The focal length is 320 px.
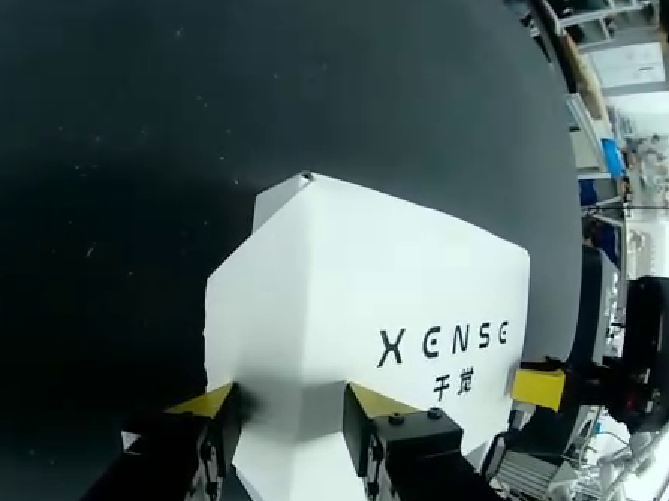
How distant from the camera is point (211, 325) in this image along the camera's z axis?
0.387 feet

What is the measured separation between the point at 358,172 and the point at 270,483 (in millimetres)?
156

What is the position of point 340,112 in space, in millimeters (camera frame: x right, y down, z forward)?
(5, -76, 163)

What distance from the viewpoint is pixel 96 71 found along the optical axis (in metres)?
0.092

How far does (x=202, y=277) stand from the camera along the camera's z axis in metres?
0.121

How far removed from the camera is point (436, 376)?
143 millimetres

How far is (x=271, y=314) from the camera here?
10.7cm

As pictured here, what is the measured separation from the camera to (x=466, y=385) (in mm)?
159

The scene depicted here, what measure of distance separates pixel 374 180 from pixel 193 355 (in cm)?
13.0

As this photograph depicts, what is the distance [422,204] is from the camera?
196 mm

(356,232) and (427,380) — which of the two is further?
(427,380)

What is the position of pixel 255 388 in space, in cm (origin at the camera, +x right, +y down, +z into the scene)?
(-2.8, 5.1, 10.6)

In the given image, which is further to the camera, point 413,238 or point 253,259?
point 413,238

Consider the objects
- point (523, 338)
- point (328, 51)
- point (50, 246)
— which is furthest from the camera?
point (523, 338)

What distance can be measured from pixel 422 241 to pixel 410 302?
28mm

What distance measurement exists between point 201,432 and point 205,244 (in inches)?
3.03

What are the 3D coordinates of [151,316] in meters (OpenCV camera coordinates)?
(-0.072, 0.025, 0.108)

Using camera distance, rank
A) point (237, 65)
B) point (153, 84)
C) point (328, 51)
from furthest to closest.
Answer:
point (328, 51) > point (237, 65) > point (153, 84)

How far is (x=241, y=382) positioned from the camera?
0.108 metres

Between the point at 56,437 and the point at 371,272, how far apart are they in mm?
156

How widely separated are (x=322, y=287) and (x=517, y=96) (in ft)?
1.297

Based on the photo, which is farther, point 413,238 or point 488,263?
point 488,263

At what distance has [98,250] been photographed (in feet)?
0.316
